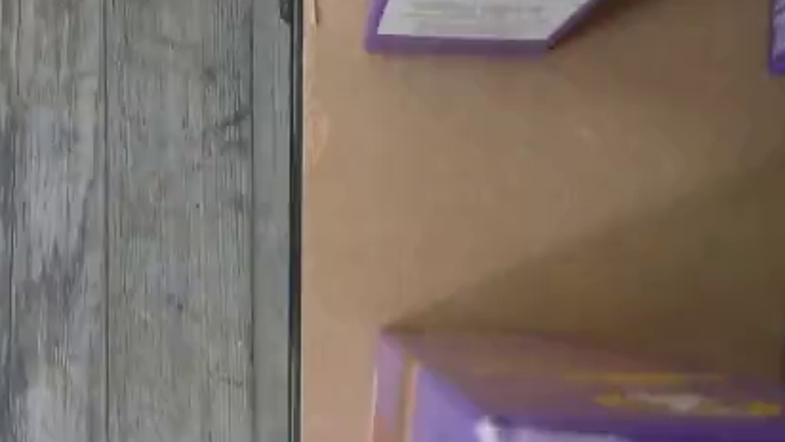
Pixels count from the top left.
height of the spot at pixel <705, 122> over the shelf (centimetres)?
0.0cm.
